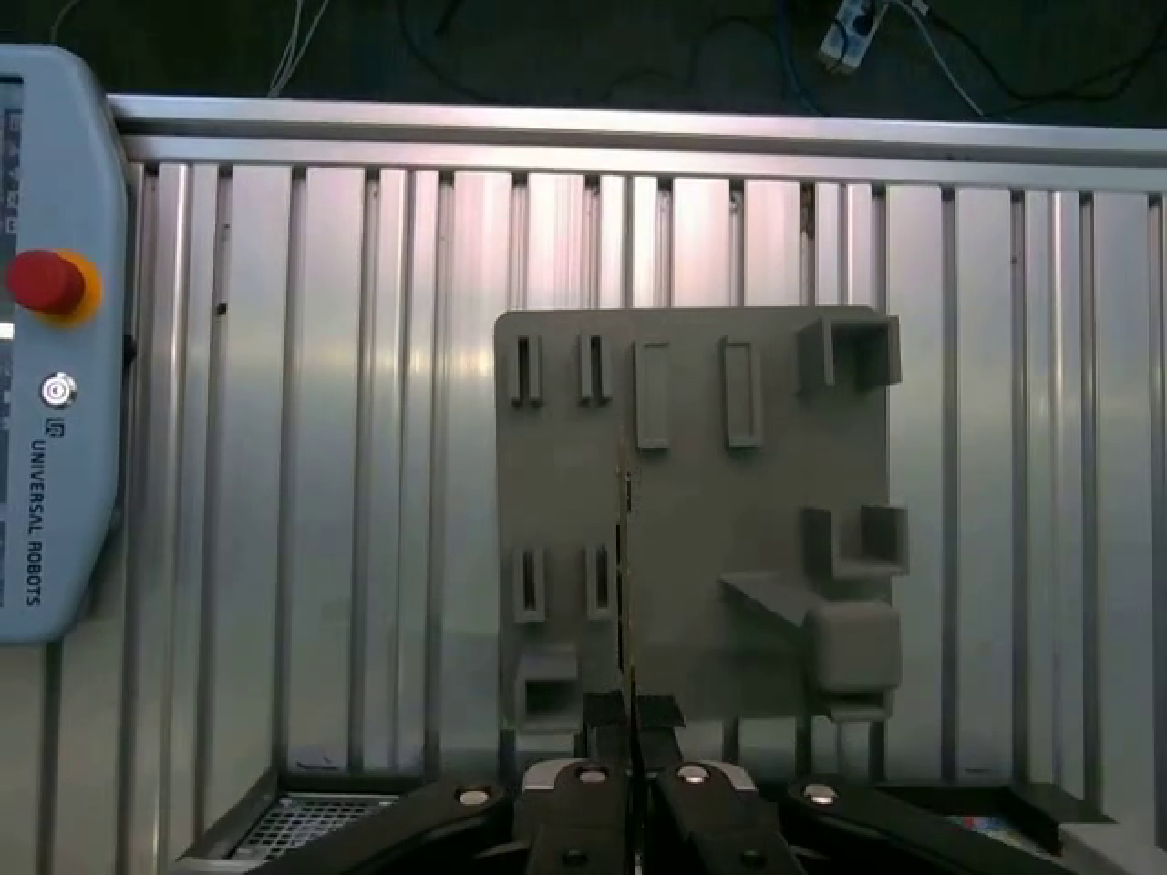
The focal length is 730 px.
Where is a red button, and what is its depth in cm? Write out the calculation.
Location: (46, 283)
Edge pixels: (42, 310), (49, 251)
Span in the image = √((49 - 42)² + (310 - 251)²) = 59 px
Actual span ≈ 2.8 cm
Depth = focal length · actual span / span in the image = 730 · 2.8 / 59 = 34.6 cm
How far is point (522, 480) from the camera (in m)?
0.379
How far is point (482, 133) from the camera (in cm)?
39.3
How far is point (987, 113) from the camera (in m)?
1.268
